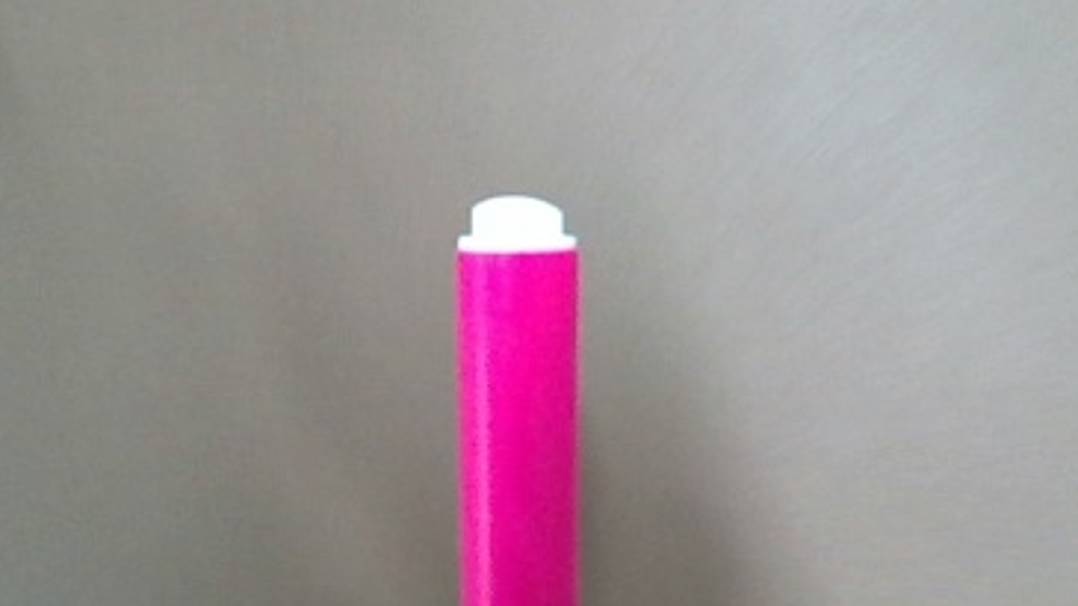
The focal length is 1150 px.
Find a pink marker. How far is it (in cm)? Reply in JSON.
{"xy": [518, 264], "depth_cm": 13.1}
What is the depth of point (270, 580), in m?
0.26
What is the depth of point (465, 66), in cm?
25.6
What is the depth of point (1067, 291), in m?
0.24
